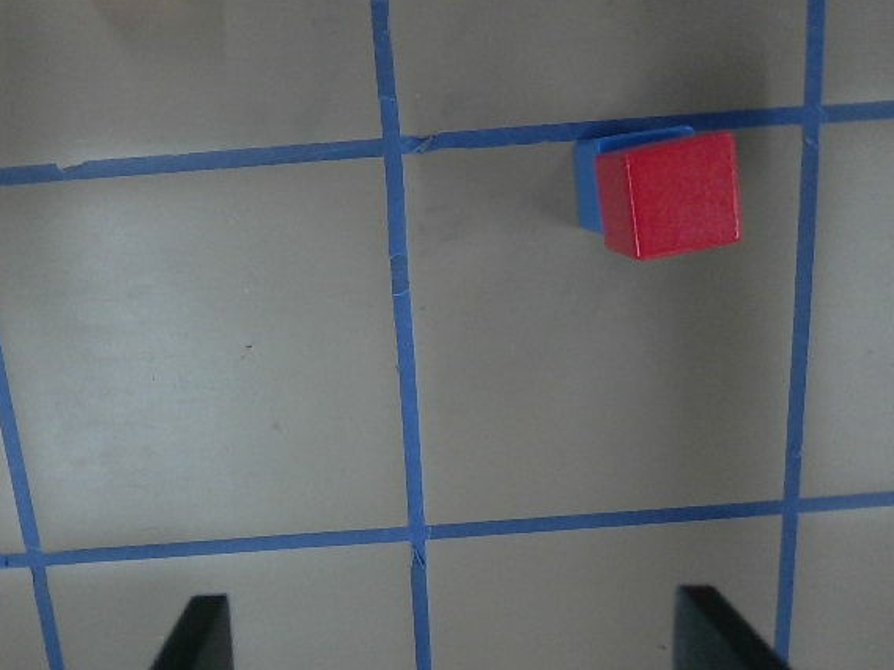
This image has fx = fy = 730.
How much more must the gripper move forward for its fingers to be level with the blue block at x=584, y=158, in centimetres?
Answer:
The blue block at x=584, y=158 is 24.4 centimetres ahead.
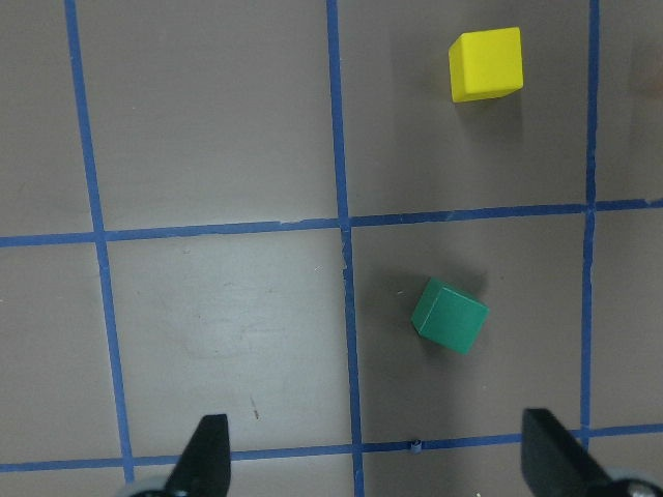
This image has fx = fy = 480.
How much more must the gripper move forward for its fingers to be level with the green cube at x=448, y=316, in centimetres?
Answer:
The green cube at x=448, y=316 is 27.2 centimetres ahead.
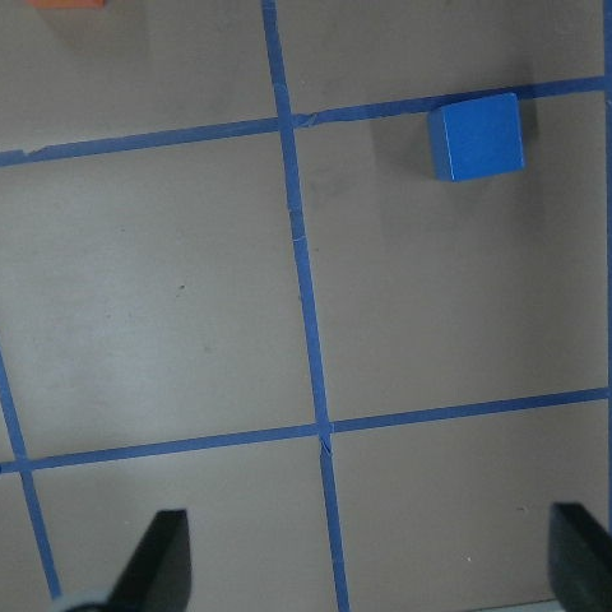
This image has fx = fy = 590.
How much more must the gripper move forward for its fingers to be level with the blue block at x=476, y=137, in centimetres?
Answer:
The blue block at x=476, y=137 is 23.9 centimetres ahead.
